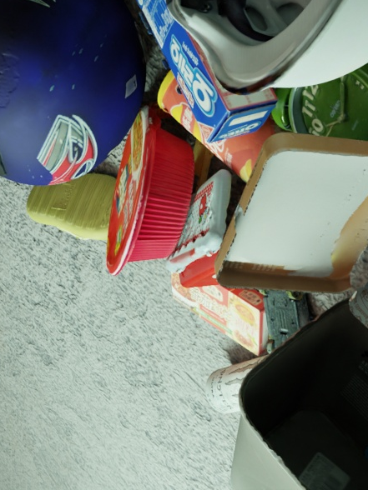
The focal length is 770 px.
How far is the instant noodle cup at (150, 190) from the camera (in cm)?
86.2
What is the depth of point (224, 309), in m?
0.933
